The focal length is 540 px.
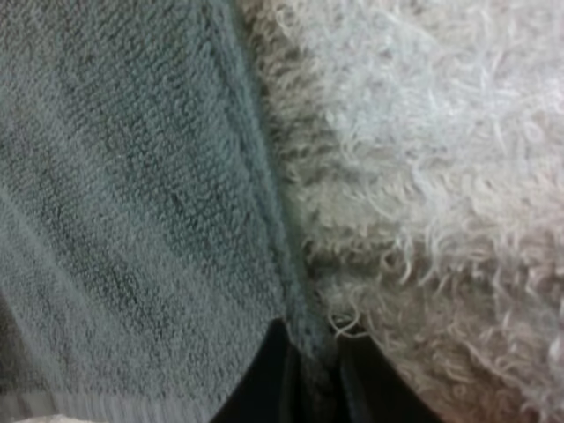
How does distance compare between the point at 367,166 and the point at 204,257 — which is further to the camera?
the point at 204,257

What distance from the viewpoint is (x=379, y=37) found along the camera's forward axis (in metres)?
0.091

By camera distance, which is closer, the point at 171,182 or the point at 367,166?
the point at 367,166

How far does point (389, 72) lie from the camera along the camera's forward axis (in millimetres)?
92

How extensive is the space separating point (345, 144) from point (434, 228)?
0.023 meters

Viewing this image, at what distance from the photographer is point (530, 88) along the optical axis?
0.257 ft

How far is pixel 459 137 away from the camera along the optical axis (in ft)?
0.287

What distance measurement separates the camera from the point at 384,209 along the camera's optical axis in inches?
4.00

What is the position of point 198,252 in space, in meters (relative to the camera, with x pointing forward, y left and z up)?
(0.143, 0.024, -0.009)

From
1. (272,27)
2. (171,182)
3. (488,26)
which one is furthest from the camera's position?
(171,182)

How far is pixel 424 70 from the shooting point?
0.287 feet

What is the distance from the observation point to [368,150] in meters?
0.099

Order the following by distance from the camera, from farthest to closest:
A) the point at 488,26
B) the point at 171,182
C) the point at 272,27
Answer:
the point at 171,182, the point at 272,27, the point at 488,26

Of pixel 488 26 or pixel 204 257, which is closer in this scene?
pixel 488 26

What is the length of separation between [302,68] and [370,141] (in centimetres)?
1.9

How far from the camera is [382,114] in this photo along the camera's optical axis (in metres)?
0.095

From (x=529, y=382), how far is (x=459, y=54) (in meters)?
0.058

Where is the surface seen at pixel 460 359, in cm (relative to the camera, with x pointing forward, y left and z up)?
(10.3, -3.3, -2.7)

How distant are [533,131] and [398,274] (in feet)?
0.124

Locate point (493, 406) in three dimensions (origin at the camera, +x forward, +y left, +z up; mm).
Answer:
(101, -38, -35)

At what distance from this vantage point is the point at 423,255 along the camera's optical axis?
0.100m
